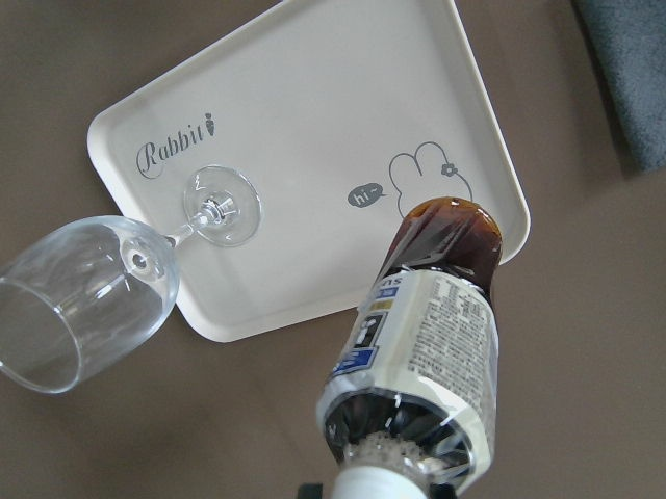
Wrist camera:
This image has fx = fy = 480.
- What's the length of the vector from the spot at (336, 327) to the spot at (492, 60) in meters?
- I'd say 0.240 m.
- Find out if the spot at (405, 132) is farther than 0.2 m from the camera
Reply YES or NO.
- YES
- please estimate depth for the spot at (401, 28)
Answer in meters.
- The depth is 0.309 m.
